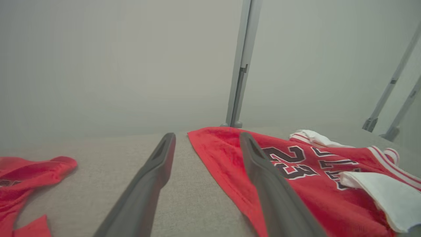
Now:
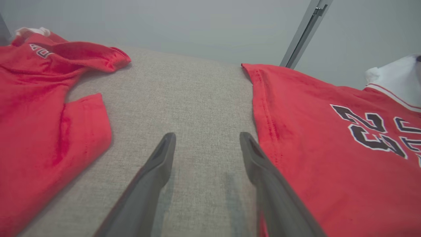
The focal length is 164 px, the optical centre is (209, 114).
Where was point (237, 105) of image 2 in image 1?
[173, 185]
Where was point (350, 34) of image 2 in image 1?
[275, 79]
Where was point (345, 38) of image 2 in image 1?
[272, 82]
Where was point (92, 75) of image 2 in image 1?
[40, 191]
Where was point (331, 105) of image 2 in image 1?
hidden
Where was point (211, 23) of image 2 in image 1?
[159, 95]
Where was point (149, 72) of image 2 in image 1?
[94, 172]
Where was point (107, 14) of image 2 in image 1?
[59, 107]
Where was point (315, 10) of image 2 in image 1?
[240, 68]
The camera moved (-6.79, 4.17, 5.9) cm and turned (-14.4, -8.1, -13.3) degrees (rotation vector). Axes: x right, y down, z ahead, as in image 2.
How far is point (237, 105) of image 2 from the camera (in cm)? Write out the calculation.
Match in image 1: (173, 185)
Lens distortion: small
Corrected for the turn = (173, 185) rotated by (14.4, 8.1, 13.3) degrees = (189, 133)
Disparity in x = 189 - 237 = -48 px
Pixels from centre = 189 - 209 = -20 px
Depth = (focal length × move right - pixels from centre × move ahead) / disparity = (164 × (-6.79) - (-20) × 5.9) / (-48) = (-1113.56 - (-118)) / (-48) = -995.56 / (-48) = 20.7 cm
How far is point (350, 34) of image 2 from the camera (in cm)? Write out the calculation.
Match in image 1: (275, 79)
Lens distortion: too large to triangulate
Depth ≈ 55.4 cm
